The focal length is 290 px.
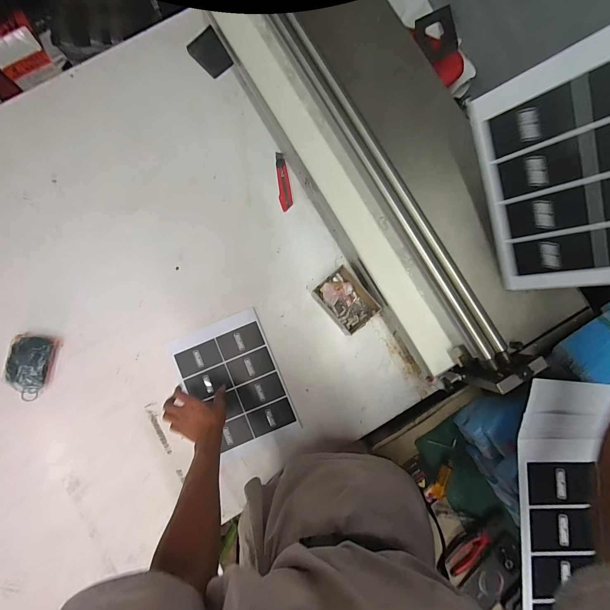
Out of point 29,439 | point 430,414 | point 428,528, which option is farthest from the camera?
point 29,439

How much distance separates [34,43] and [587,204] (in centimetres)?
207.3

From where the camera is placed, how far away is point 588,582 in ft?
0.782

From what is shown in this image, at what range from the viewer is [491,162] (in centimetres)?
48.0

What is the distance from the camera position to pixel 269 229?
2.491 feet

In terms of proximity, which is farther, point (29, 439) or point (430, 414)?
point (29, 439)

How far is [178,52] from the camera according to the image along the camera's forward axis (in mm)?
798

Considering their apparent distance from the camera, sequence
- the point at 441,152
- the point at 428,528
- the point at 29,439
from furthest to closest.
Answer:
the point at 29,439, the point at 441,152, the point at 428,528

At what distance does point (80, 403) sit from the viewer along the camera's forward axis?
0.730 m

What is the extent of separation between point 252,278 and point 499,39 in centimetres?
76.2

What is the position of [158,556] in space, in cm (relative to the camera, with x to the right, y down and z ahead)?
(-18.9, 32.5, 37.9)

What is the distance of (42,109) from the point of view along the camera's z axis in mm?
790

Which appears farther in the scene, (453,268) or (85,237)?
(85,237)

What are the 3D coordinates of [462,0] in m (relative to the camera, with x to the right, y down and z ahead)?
(0.363, -0.702, 0.674)

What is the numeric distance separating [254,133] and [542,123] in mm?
631

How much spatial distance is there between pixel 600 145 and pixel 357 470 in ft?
1.982

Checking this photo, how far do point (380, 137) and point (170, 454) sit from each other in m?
0.855

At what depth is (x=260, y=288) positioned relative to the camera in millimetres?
751

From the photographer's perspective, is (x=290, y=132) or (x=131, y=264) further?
(x=131, y=264)

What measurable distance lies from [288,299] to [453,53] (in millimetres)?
674

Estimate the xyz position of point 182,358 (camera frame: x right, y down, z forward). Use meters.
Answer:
(-0.307, 0.133, 0.734)

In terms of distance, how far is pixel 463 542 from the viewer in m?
0.618

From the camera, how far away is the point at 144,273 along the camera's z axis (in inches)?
29.37
